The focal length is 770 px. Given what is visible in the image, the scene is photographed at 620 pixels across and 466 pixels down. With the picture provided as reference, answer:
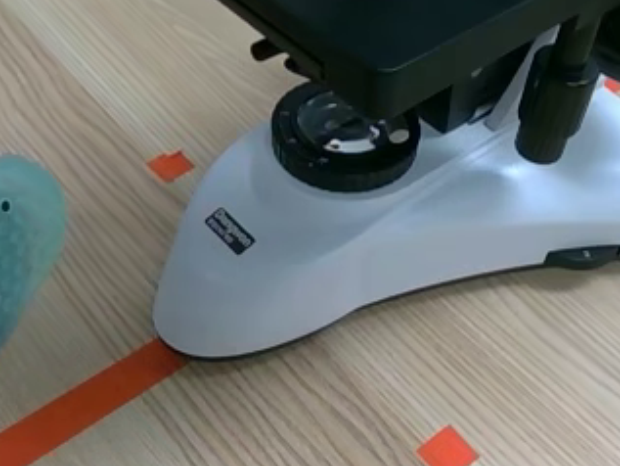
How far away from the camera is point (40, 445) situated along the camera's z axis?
12.92 inches

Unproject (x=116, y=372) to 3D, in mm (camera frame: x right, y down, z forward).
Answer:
(-83, 61, 350)

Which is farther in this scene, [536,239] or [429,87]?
[536,239]

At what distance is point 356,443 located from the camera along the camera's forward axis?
32.9 centimetres

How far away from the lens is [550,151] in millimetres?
312

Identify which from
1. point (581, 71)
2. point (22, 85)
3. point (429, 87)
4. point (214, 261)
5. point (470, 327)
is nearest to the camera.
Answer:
point (429, 87)

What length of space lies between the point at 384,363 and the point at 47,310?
0.514ft

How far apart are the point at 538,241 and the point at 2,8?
38.3cm

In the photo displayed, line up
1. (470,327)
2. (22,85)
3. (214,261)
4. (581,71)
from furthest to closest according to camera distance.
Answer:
1. (22,85)
2. (470,327)
3. (214,261)
4. (581,71)

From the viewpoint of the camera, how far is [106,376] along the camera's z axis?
1.145 feet

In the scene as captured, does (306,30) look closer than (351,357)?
Yes

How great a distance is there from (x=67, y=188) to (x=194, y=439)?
163 mm

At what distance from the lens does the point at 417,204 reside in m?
0.332

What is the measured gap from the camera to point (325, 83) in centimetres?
21.7

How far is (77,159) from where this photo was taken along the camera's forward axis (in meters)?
0.435

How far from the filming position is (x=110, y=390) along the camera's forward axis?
0.345 metres

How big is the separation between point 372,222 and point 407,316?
6.9cm

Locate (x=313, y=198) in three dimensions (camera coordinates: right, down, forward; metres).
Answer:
(0.002, -0.015, 0.323)

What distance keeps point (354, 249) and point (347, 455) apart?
8.6 centimetres

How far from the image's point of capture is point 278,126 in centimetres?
33.2

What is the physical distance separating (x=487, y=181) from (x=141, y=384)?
0.584ft

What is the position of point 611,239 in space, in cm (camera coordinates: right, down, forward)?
(15.3, 0.4, 37.4)

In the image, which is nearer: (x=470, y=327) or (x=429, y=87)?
(x=429, y=87)
